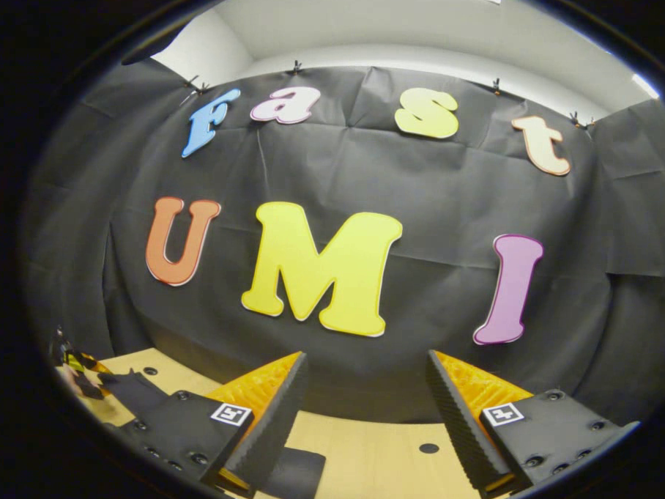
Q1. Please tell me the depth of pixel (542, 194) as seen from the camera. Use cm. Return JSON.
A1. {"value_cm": 47.4}

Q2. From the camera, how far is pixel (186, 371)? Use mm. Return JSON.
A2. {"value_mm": 575}

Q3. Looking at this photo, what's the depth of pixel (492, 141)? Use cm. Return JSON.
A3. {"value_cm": 54.5}

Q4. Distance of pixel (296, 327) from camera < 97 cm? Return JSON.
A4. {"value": true}

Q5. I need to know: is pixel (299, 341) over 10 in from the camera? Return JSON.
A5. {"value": true}

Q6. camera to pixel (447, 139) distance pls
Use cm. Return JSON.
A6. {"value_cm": 58.6}

